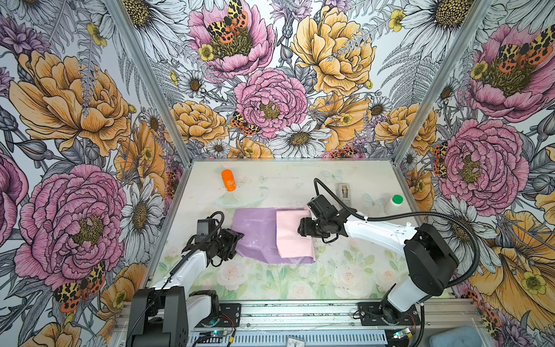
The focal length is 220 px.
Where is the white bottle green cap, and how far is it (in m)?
(397, 199), 0.943 m
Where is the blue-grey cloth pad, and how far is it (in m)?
(464, 336), 0.686 m
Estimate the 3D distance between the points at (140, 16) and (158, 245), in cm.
88.8
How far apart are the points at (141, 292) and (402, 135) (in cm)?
125.8
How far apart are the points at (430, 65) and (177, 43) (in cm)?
101.4
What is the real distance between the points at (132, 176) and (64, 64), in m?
0.387
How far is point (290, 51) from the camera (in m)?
0.865
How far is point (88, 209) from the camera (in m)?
0.636
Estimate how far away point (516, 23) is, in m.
0.641
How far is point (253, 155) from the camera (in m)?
1.276
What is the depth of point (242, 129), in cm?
114.2
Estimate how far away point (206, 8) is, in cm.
76.0
